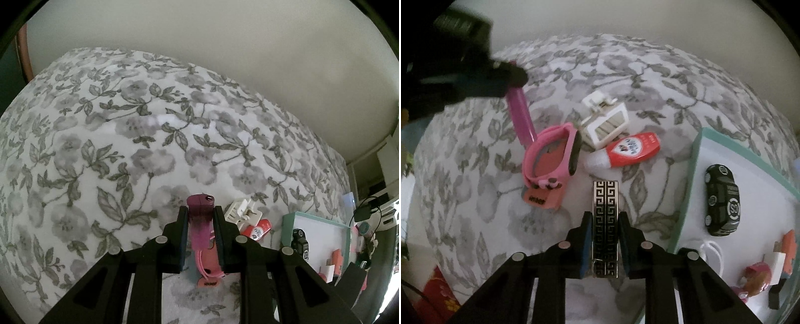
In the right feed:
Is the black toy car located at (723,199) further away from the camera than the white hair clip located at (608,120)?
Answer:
no
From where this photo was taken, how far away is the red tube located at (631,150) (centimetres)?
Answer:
13.8
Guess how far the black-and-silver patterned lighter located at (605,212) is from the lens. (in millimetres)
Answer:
117
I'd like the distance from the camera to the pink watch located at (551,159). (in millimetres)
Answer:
131
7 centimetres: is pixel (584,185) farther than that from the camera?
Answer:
yes
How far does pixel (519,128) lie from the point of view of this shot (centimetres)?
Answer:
11.5
